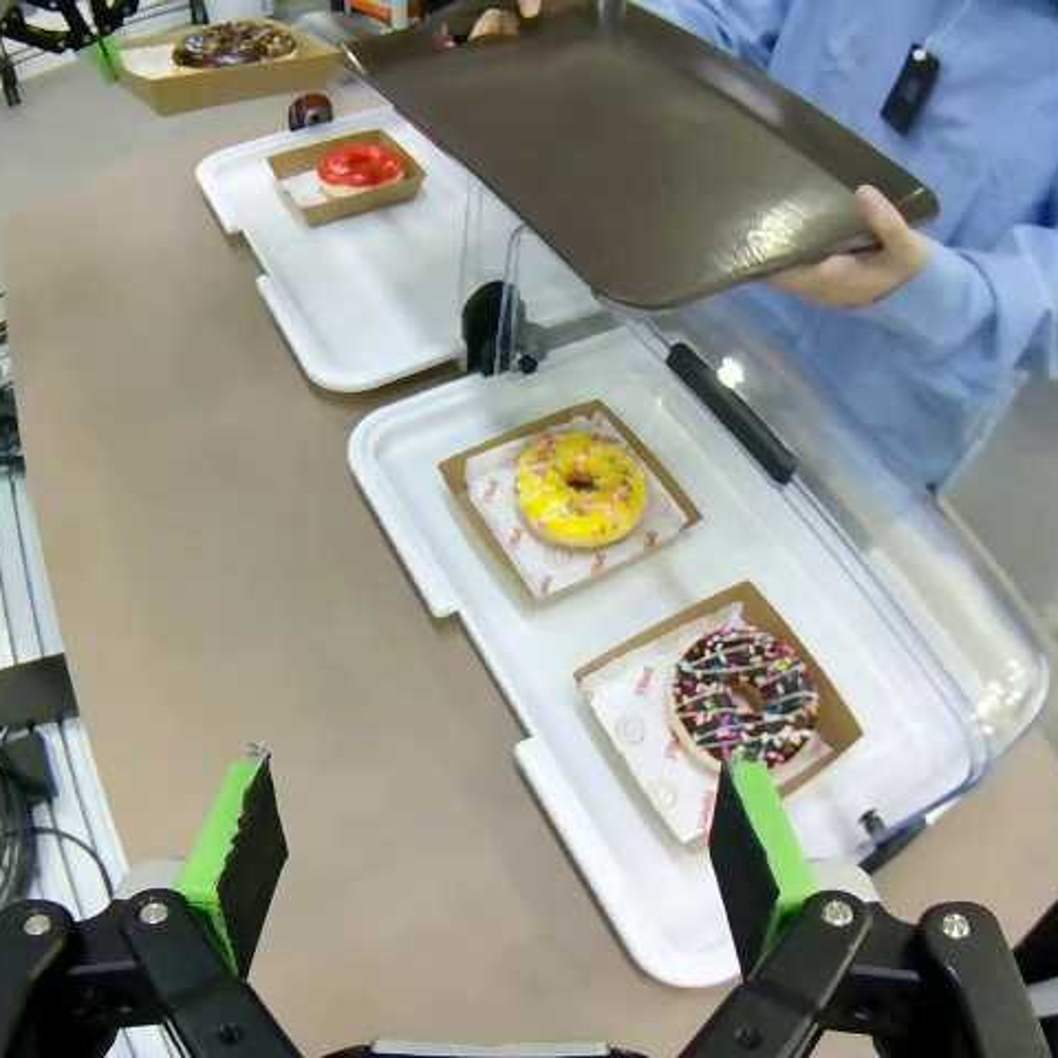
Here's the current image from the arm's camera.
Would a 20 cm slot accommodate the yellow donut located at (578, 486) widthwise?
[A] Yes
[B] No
A

